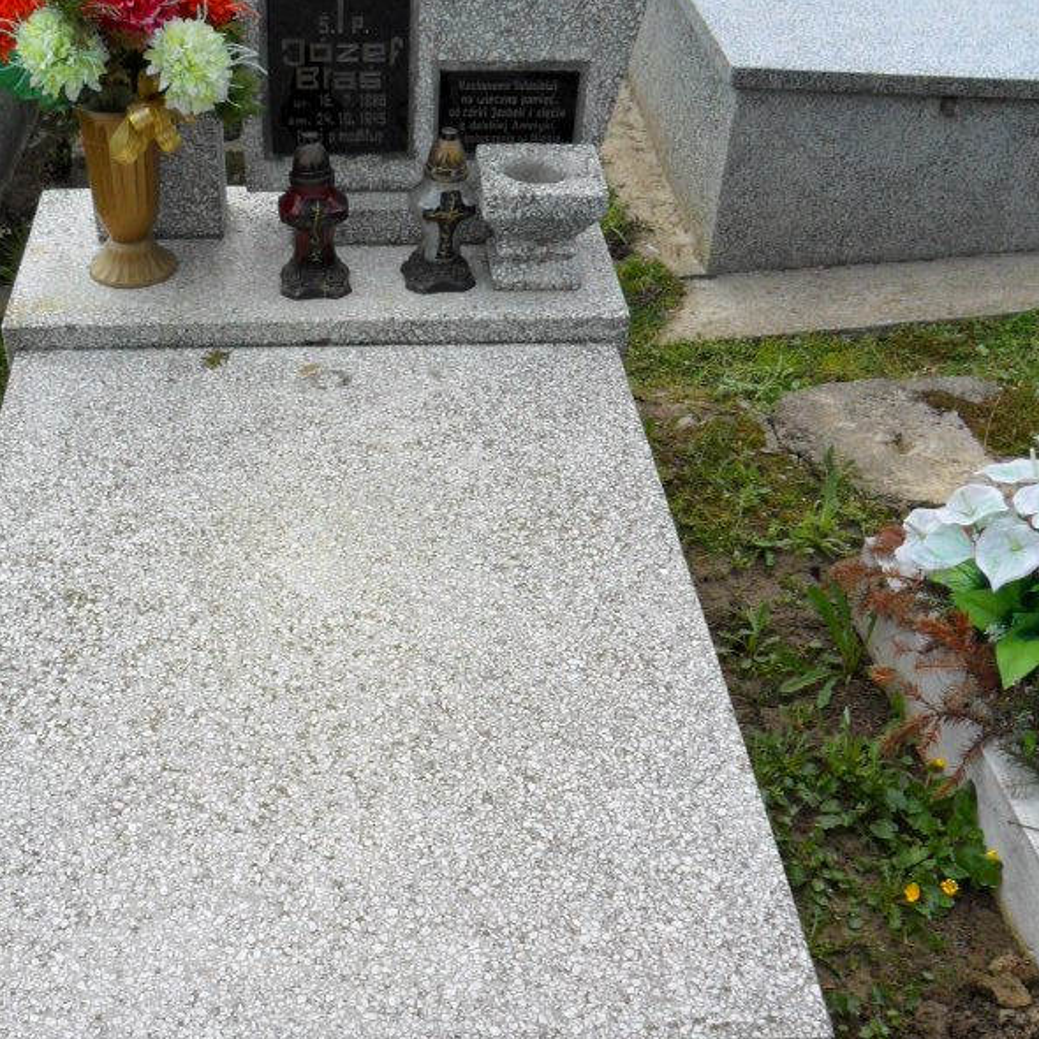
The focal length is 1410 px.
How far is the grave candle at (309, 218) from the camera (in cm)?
212.8
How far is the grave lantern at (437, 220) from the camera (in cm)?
214.6
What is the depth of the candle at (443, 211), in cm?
214.6
